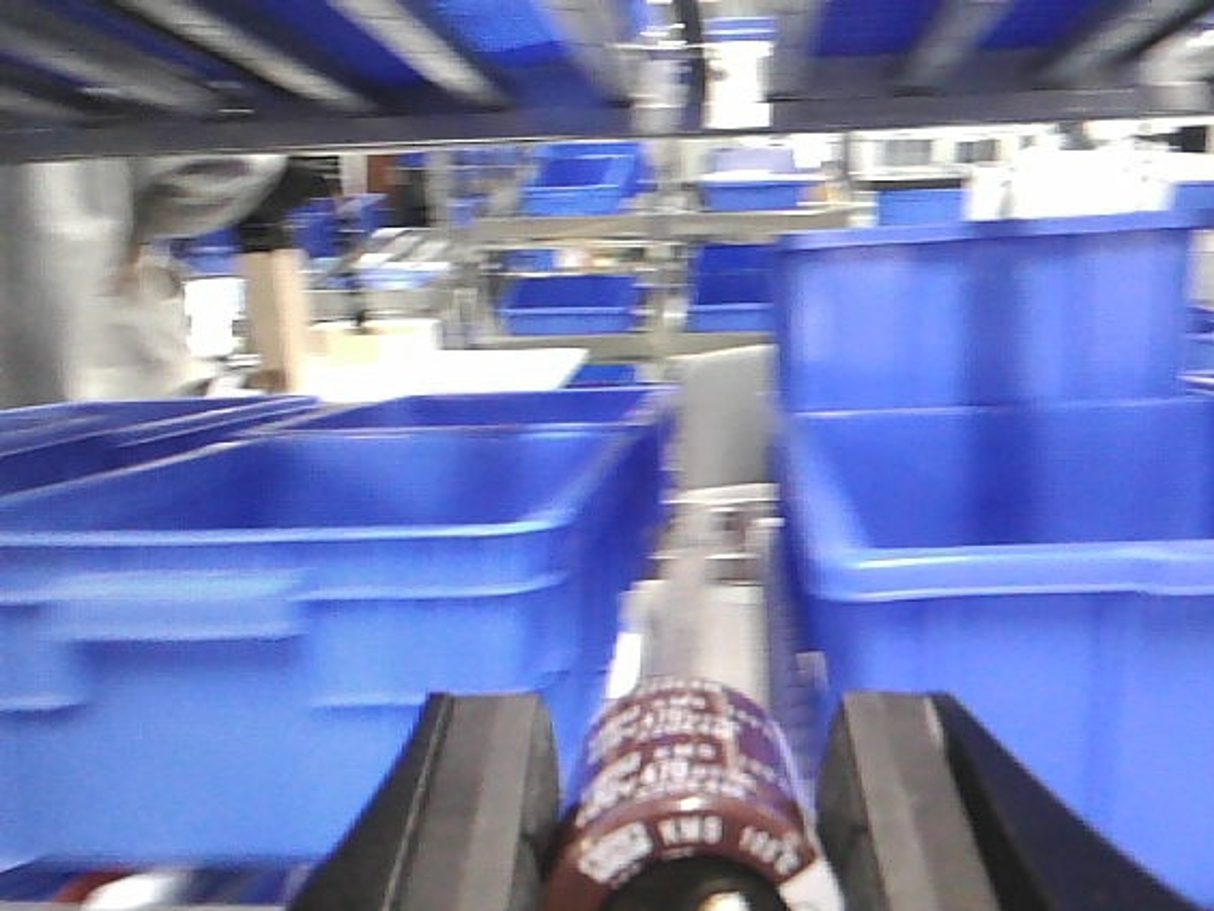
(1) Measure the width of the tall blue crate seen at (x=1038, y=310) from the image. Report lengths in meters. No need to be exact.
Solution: 0.14 m.
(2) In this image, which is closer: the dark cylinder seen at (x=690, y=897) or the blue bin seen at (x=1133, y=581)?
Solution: The dark cylinder.
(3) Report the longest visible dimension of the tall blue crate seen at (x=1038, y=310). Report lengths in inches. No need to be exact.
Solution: 12 in.
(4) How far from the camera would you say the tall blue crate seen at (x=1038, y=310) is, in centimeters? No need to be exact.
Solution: 80 cm.
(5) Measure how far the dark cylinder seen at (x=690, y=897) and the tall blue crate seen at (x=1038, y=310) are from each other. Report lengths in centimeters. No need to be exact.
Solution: 76 cm.
